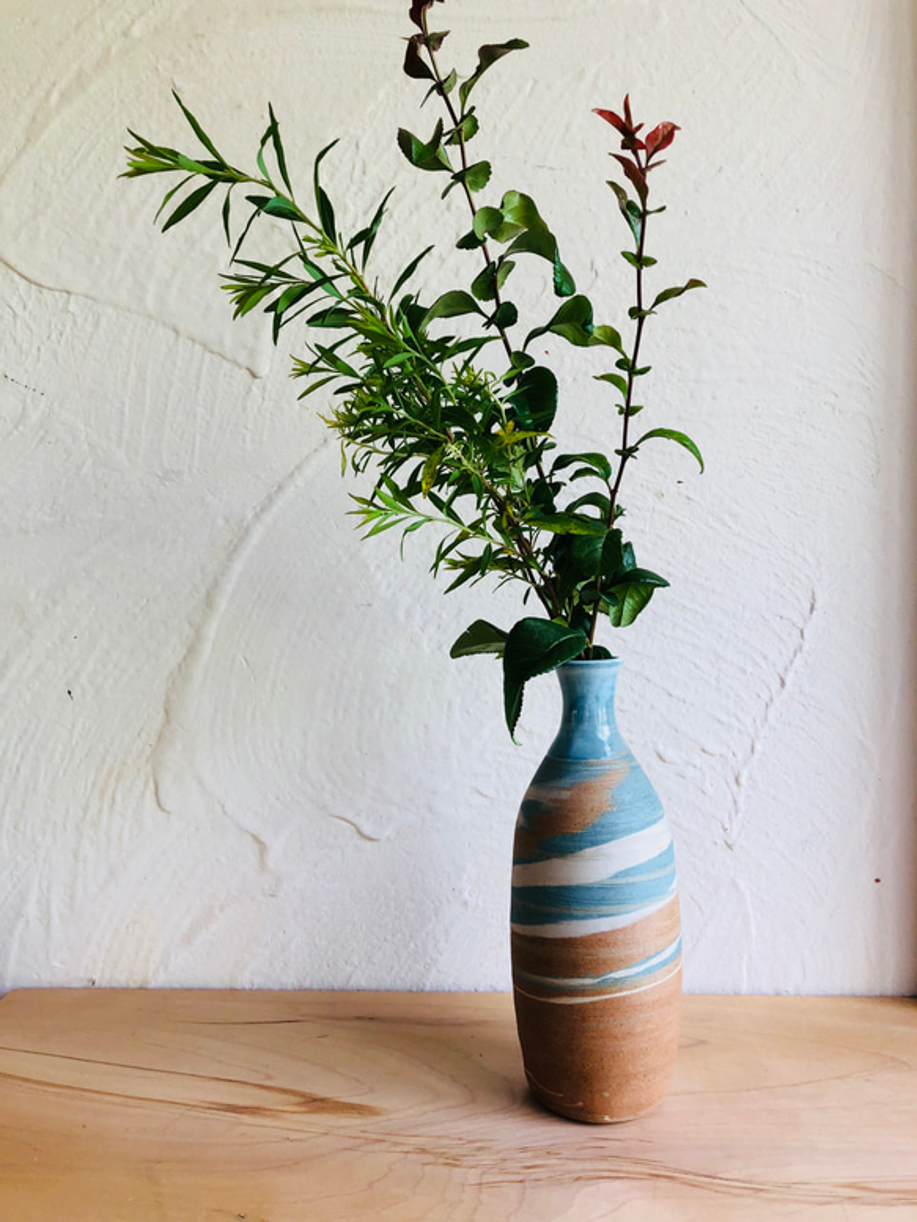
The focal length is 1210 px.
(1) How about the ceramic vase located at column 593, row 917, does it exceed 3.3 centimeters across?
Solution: yes
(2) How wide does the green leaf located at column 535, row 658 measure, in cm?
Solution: 2.6 centimeters
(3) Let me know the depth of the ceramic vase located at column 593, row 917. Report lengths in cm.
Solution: 57.7 centimeters
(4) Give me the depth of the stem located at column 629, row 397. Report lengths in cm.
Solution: 60.1 centimeters
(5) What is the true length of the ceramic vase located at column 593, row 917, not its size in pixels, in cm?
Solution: 22.2 centimeters
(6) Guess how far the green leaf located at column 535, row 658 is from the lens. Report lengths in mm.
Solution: 551 millimeters
